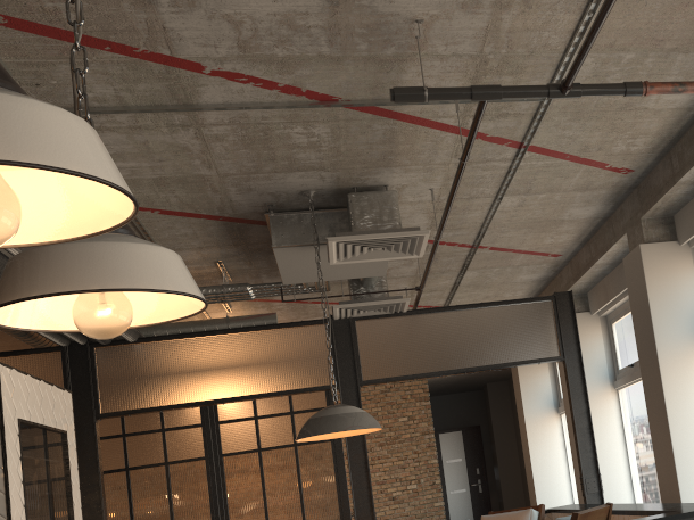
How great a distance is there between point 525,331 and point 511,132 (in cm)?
339

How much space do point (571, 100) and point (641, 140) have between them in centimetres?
91

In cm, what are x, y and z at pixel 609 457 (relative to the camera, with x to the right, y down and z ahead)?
(249, 195, 911)

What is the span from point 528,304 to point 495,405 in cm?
640

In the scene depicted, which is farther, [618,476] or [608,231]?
[618,476]

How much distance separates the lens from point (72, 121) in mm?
1363

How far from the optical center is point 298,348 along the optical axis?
8607 millimetres

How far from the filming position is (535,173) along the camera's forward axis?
6.37 m

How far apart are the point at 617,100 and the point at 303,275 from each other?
3132 millimetres

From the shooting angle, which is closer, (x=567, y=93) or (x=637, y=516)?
(x=567, y=93)

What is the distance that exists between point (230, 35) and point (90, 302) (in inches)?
101

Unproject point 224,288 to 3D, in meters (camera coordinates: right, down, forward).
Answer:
(-0.87, 0.23, 7.97)

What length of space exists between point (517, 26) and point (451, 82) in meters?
0.63

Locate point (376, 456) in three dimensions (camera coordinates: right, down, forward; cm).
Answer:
(36, 261, 1306)

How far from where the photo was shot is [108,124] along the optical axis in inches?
207

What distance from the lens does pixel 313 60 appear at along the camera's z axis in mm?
4625

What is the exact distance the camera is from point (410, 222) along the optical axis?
7296 millimetres

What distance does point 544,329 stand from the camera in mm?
8635

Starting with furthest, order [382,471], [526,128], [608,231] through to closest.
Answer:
[382,471]
[608,231]
[526,128]

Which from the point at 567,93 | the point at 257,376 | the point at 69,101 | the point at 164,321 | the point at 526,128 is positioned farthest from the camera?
the point at 257,376

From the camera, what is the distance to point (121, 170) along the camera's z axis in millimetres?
5873

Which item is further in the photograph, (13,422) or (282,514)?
(282,514)

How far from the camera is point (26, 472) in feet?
18.8
